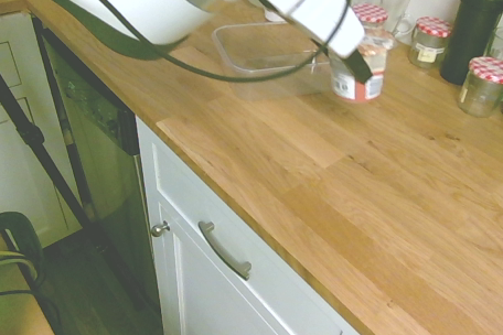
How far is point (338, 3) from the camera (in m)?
0.43
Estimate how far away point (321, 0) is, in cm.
42.4
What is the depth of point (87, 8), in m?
0.36
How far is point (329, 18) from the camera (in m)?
0.43
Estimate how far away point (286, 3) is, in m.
0.42
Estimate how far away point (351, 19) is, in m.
0.44
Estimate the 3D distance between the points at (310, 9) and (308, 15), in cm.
0.7
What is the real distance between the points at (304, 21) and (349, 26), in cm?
4.9
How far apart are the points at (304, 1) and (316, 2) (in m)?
0.01
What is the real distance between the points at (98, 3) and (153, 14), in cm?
4.5
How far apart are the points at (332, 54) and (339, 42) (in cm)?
16.5
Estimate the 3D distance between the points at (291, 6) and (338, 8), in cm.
4.6
